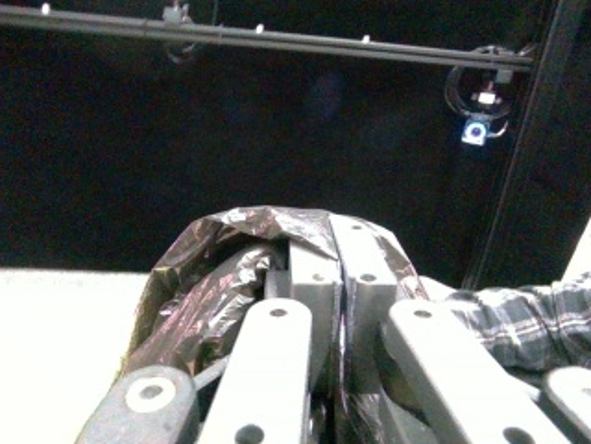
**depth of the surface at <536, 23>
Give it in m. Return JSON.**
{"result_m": 1.165}

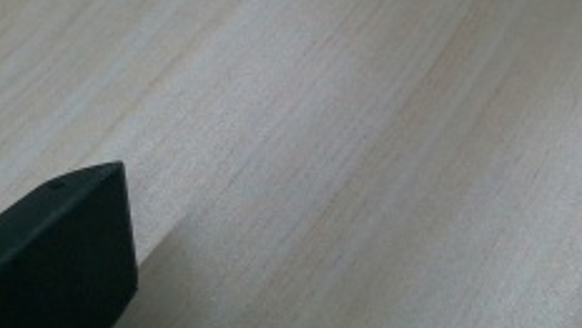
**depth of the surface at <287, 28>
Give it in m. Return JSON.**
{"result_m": 0.124}

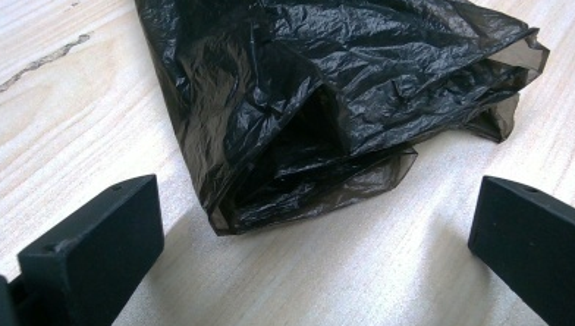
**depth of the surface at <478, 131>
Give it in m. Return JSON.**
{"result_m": 0.117}

